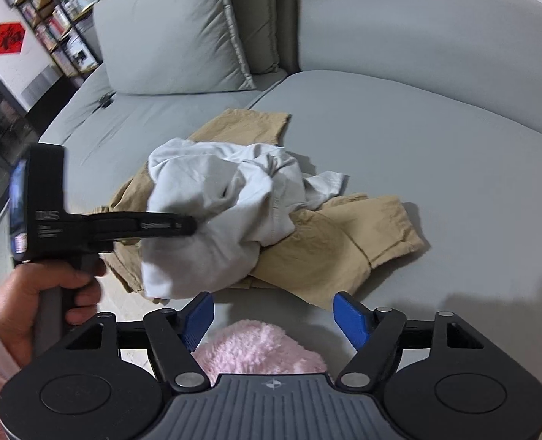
> If you measured straight from point (x=40, y=175) to point (x=179, y=24) with a ruler, what would you get? (Unit: cm) A rough figure will do.
about 63 cm
> Guess how far point (x=225, y=247) is from the lens. (Unit: cm) A rough figure will do.
about 26 cm
> distance from camera to point (x=229, y=226)? (Unit: cm) A rough figure will do.
about 26 cm
